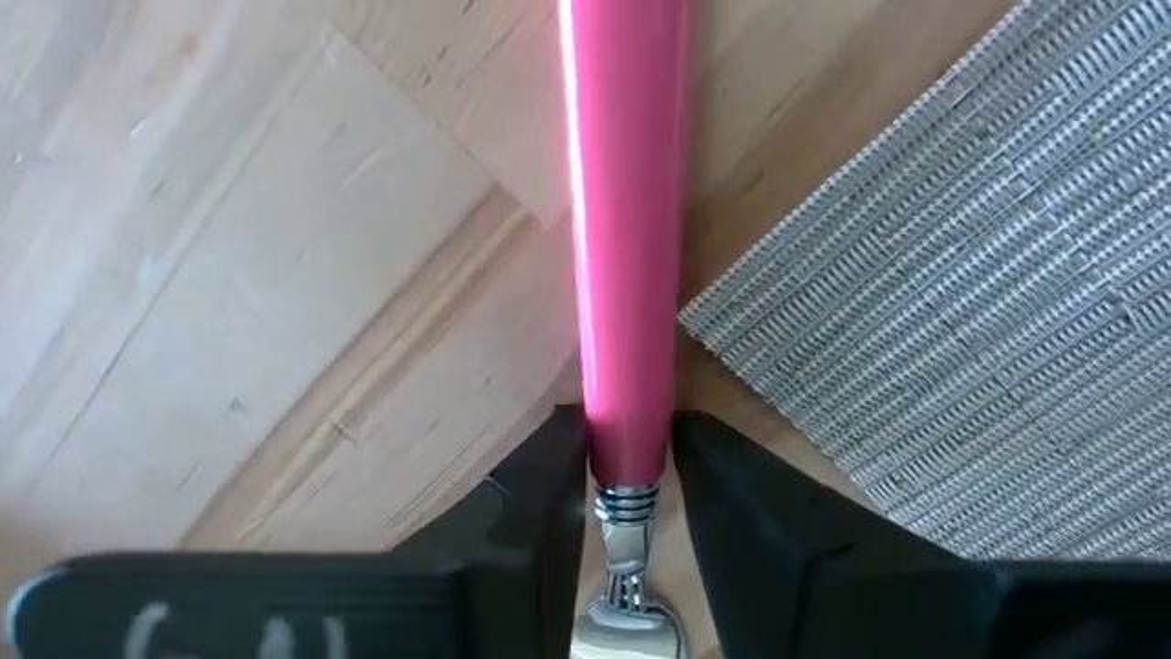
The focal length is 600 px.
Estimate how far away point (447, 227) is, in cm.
8.9
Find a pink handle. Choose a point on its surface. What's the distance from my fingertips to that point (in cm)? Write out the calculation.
Where the fingertips would meet: pixel (644, 438), depth: about 11.0 cm
Pink handle: pixel (624, 35), depth: about 7.0 cm
Ahead = object depth - fingertip depth = 7.0 - 11.0 = -4.0 cm
Right of the fingertips: about -0.6 cm
Down from the fingertips: about -5.5 cm
Distance = sqrt(ahead^2 + right^2 + down^2) = sqrt((-4.0)^2 + (-0.6)^2 + (-5.5)^2) = 6.8 cm
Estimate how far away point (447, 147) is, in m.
0.08
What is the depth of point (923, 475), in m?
0.10
